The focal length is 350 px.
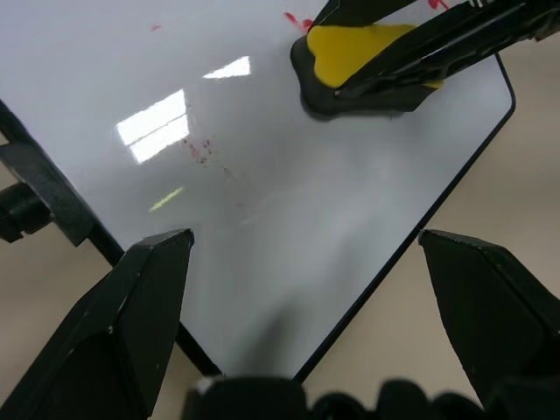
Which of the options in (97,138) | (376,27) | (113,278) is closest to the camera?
(113,278)

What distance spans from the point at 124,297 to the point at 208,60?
0.10 m

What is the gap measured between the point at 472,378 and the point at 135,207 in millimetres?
104

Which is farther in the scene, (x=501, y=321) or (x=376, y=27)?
(x=376, y=27)

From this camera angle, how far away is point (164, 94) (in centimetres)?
12.2

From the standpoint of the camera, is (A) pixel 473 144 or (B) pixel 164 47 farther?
(A) pixel 473 144

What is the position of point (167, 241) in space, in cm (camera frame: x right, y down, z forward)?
(-2.8, 0.7, 8.5)

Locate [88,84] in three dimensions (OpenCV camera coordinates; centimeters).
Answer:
(-6.2, -4.1, 11.0)

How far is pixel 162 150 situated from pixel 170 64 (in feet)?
0.11

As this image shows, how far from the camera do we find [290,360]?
0.426 ft

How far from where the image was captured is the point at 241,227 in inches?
5.10

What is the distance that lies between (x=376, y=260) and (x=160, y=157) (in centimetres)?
10.2

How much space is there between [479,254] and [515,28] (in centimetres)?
9.0

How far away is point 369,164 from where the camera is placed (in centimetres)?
16.2

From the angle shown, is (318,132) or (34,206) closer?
(34,206)

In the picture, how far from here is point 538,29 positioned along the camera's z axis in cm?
12.1

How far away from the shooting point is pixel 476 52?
0.12 m

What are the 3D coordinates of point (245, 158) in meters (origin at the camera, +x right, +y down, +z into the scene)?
(-0.013, -0.021, 0.135)

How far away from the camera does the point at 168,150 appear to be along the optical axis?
12.0 cm

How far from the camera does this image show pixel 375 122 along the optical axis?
166 mm

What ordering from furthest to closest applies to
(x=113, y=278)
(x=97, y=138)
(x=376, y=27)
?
(x=376, y=27), (x=97, y=138), (x=113, y=278)

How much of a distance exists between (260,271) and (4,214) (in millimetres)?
79

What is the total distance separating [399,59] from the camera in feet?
0.39
